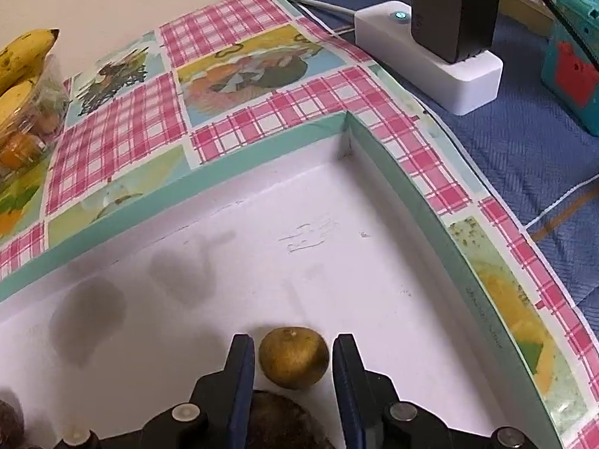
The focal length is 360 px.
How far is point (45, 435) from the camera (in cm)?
14.5
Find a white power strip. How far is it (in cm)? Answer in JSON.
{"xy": [468, 84], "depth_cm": 17.8}
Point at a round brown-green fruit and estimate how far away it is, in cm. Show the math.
Position in the image: (293, 353)
Opposite edges: (294, 326), (294, 389)
Span in the image = 389 − 326 = 63 px
Physical span ≈ 2.3 cm
Depth = focal length × physical span / span in the image = 360 × 2.3 / 63 = 13.1 cm
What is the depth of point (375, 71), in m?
0.209
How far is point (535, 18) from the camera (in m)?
0.244
